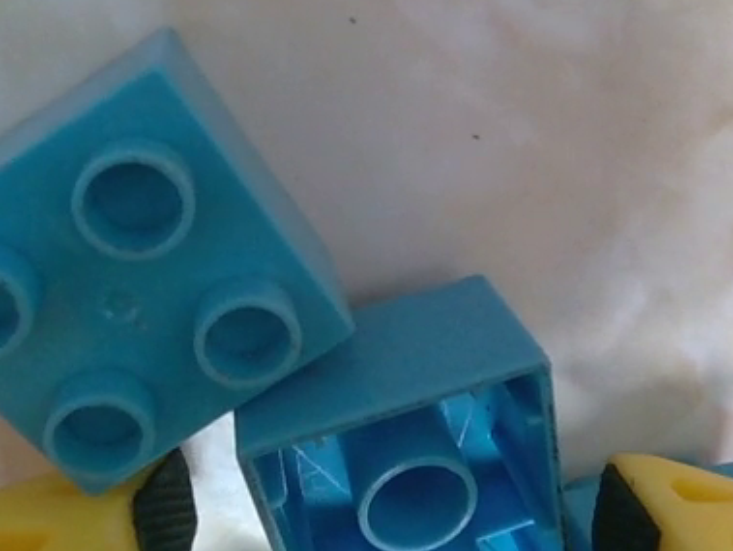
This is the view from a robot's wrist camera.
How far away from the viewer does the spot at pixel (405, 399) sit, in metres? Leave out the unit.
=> 0.074
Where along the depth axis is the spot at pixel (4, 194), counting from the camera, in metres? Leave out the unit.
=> 0.063
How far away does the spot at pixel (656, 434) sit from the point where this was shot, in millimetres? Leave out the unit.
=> 116
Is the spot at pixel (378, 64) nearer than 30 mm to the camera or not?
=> no
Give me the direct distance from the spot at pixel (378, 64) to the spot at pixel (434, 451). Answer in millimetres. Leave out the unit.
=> 42
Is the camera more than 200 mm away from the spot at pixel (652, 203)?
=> no
